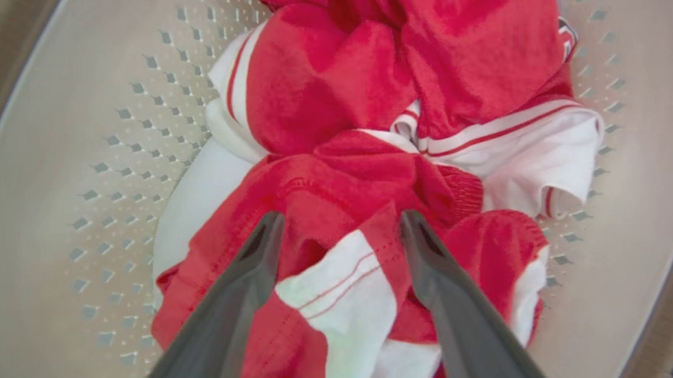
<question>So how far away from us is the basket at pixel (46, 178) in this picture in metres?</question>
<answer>0.102 m</answer>
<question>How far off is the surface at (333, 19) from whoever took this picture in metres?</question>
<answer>0.149 m</answer>
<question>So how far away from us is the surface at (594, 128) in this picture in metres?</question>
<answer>0.136 m</answer>
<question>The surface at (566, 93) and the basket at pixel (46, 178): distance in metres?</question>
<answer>0.242 m</answer>
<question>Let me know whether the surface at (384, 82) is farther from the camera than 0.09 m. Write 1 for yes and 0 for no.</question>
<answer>1</answer>
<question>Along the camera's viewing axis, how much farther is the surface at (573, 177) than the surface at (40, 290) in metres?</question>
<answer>0.026 m</answer>
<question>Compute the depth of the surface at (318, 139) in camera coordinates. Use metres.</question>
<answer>0.149 m</answer>
